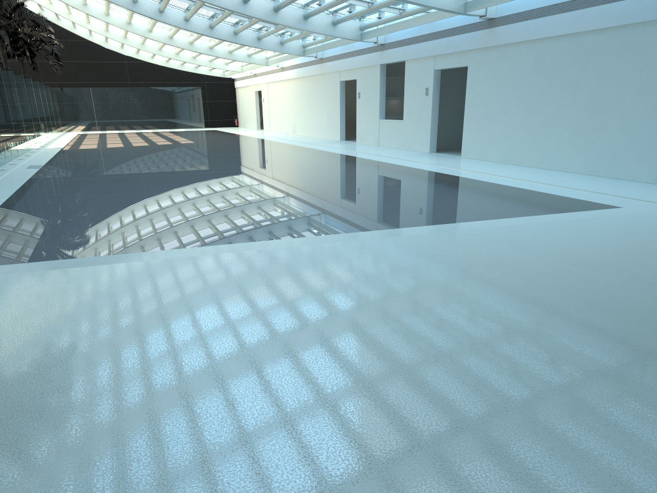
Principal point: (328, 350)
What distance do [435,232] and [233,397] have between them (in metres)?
4.32

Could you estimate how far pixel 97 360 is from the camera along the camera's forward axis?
334cm

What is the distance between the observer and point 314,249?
5834 millimetres

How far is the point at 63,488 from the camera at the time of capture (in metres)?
2.22

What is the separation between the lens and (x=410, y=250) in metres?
5.74

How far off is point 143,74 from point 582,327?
136ft

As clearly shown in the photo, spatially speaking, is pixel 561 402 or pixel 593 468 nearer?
pixel 593 468

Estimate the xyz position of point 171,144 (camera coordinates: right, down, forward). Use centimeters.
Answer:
(-670, -882, 2389)

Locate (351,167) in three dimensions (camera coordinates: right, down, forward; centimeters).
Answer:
(56, -450, 1377)

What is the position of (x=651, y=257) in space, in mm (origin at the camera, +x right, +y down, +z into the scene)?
(3087, -894, 5346)

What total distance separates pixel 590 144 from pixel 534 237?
6.48 meters

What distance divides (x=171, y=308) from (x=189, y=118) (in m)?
38.8

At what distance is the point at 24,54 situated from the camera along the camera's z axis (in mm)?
32366

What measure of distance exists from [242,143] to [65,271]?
20070 millimetres

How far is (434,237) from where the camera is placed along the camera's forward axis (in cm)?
625

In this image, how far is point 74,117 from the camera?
119 feet

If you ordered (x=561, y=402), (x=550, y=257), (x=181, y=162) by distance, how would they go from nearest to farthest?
1. (x=561, y=402)
2. (x=550, y=257)
3. (x=181, y=162)

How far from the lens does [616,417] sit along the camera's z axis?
2.65 meters

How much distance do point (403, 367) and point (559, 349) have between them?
995 mm

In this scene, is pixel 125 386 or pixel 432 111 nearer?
pixel 125 386

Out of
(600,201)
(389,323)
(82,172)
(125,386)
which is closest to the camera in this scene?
(125,386)

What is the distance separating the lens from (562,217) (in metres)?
7.35

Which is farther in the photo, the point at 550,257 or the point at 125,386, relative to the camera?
the point at 550,257
